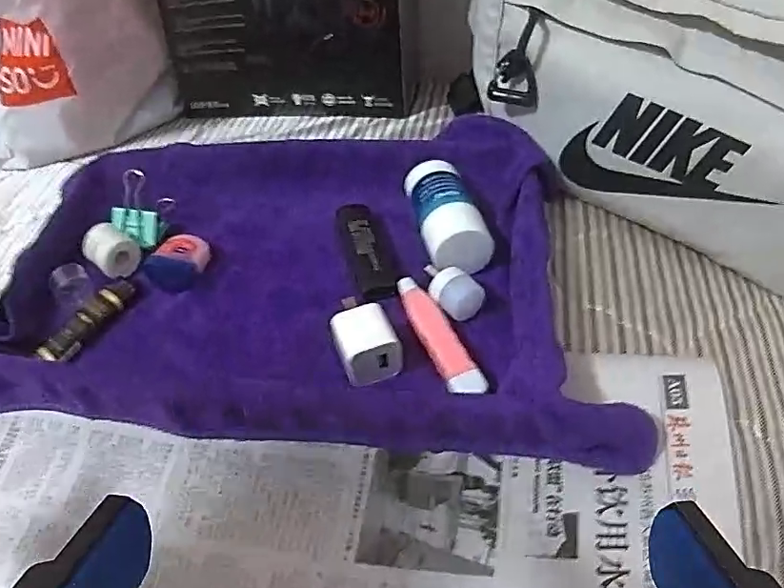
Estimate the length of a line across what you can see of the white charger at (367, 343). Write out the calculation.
Actual size ≈ 2.9 cm
Endpoints: (338, 355), (395, 333)
Size in the image = √((395 − 338)² + (355 − 333)²) = 61 px
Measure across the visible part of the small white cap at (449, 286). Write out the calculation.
Actual size ≈ 3.4 cm
Endpoints: (431, 268), (477, 313)
Size in the image = √((477 − 431)² + (313 − 268)²) = 64 px
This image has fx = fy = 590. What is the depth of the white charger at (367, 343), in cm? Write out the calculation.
Distance = focal length × actual size / size in the image = 590 × 2.9 / 61 = 28.0 cm
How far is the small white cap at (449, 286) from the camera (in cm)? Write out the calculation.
Distance = focal length × actual size / size in the image = 590 × 3.4 / 64 = 31.3 cm
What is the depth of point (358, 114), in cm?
48.4
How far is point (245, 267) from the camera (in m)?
0.358
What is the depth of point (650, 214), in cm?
35.2
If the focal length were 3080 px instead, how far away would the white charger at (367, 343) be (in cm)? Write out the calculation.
Distance = focal length × actual size / size in the image = 3080 × 2.9 / 61 = 146.4 cm
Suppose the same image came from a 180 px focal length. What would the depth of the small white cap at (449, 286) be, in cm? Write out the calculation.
Distance = focal length × actual size / size in the image = 180 × 3.4 / 64 = 9.6 cm
